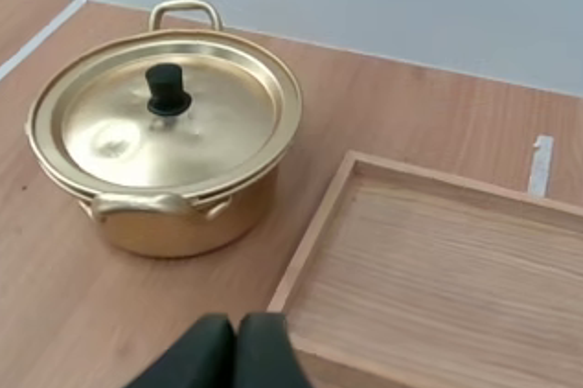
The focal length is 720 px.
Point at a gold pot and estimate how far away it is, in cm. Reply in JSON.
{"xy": [170, 125], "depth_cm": 43.6}
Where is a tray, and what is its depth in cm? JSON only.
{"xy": [480, 308], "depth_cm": 41.8}
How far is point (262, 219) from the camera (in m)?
0.483
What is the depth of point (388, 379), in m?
0.368
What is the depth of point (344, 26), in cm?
61.7
